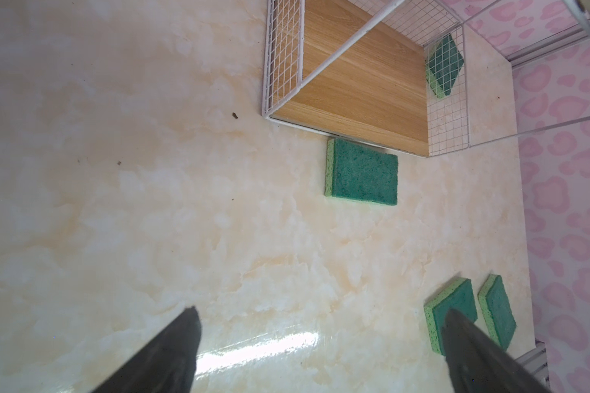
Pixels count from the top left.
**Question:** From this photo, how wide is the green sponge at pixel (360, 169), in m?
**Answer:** Probably around 0.069 m.

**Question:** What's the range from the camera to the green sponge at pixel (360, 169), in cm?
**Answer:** The depth is 33.6 cm.

